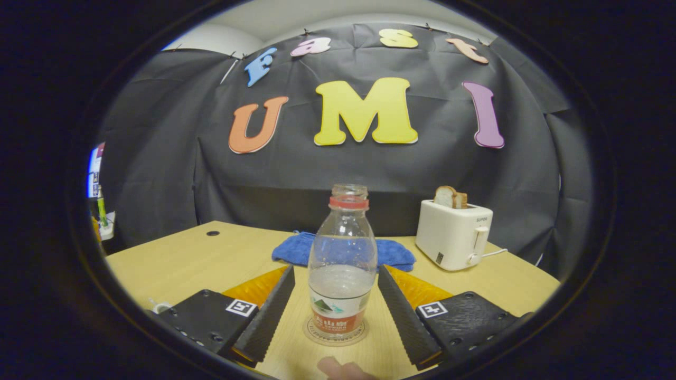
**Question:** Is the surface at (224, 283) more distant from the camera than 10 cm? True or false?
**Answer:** true

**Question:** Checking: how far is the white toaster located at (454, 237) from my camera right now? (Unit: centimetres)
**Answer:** 29.8 cm

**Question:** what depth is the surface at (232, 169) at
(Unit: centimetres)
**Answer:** 70.8 cm

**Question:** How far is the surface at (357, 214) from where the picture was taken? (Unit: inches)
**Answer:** 5.3 in

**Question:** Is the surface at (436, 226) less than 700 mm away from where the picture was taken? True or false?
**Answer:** true

